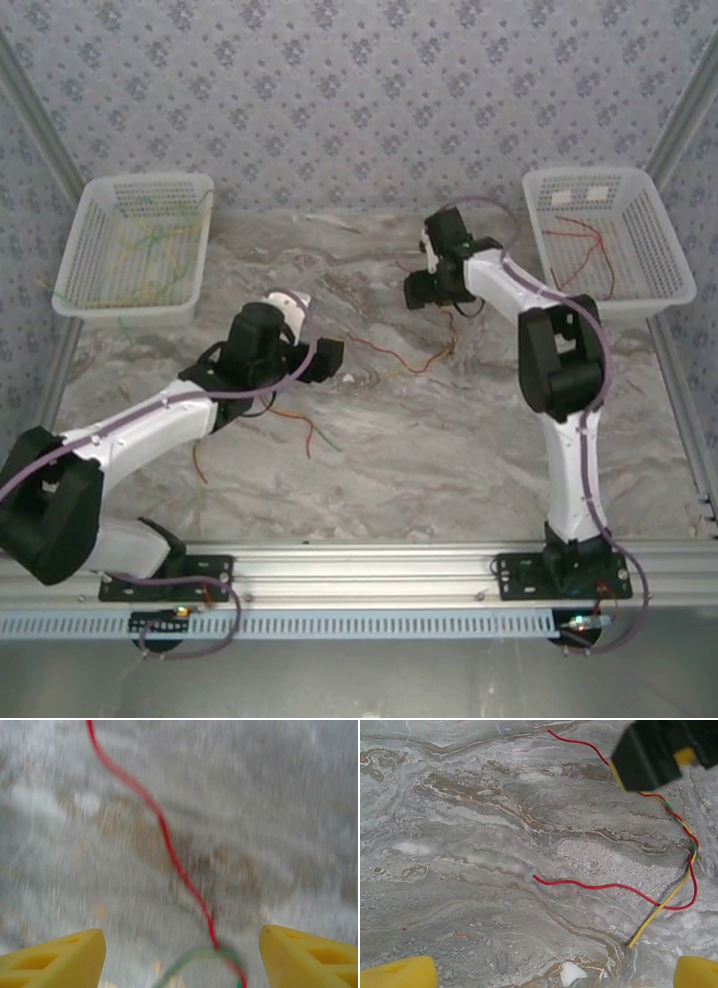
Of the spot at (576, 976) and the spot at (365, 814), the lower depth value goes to the spot at (576, 976).
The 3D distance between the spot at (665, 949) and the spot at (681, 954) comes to 0.6 inches.
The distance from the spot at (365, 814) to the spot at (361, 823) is 0.4 inches.
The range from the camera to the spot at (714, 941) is 10.1 inches.
